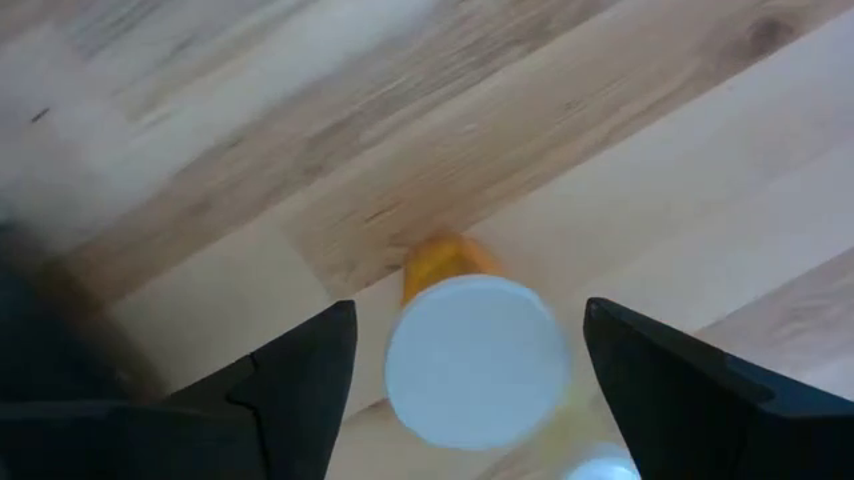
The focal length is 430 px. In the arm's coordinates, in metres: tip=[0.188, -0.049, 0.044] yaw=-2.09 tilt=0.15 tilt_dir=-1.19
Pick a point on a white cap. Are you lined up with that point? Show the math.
White cap: at (478, 354)
Spot straight below the gripper: (471, 319)
Offset right in the picture ≈ 0.000 m
Offset up in the picture ≈ -0.006 m
Picture right, in the arm's axes = (cos(yaw), sin(yaw)) = (cos(-2.09), sin(-2.09)) = (-0.496, -0.868)
Picture up, in the arm's axes = (-sin(yaw), cos(yaw)) = (0.868, -0.496)
Move = offset right × picture right + offset up × picture up = 0.000 × (-0.496, -0.868) + (-0.006) × (0.868, -0.496) = (-0.005, 0.003) m
Target = tip + move = (0.188, -0.049) + (-0.005, 0.003) = (0.183, -0.046) m
Distance to move = √((-0.005)² + 0.003²) = 0.006 m
Lined up (within 0.02 m)? 0.006 < 0.02, so yes
